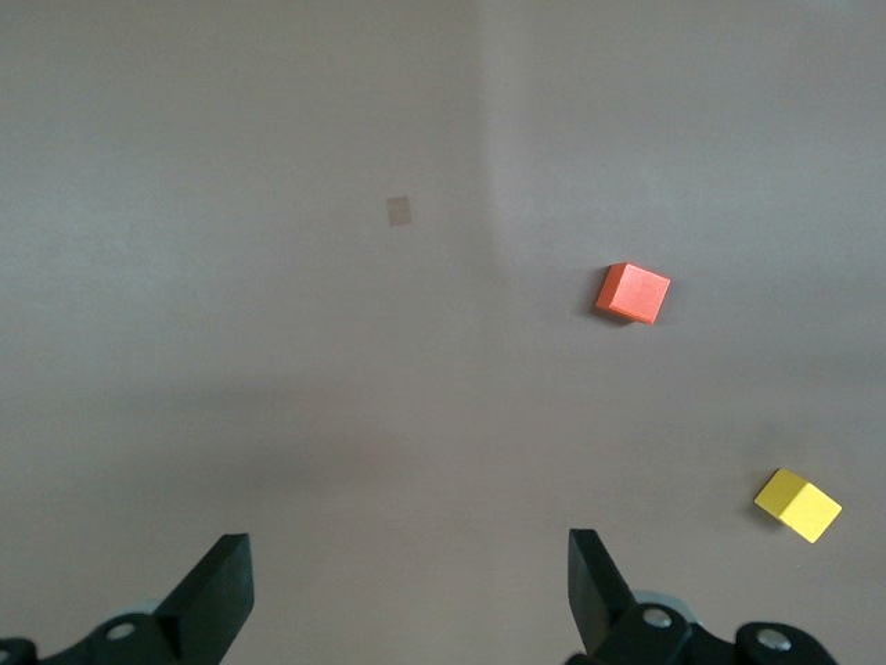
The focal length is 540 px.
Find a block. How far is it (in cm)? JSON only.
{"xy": [789, 498], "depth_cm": 57.1}
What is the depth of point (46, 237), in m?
0.556
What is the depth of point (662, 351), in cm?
58.7
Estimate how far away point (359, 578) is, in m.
0.602
